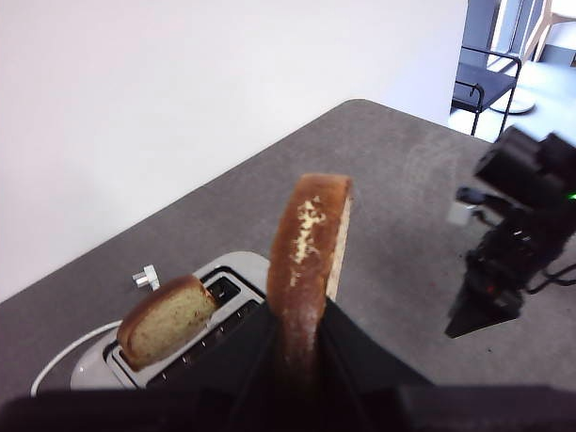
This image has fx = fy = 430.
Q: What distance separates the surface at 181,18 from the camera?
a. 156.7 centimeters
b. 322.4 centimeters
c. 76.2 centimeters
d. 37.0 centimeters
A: c
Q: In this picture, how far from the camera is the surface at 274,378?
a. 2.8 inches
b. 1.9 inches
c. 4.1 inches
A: c
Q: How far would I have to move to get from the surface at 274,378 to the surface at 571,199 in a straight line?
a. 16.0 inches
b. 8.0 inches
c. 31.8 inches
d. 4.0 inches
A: a
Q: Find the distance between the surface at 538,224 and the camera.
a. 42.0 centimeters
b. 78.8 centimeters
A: a
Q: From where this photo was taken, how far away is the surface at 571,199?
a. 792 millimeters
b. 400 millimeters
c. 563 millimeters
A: b
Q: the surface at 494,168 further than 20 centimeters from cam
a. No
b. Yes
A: b
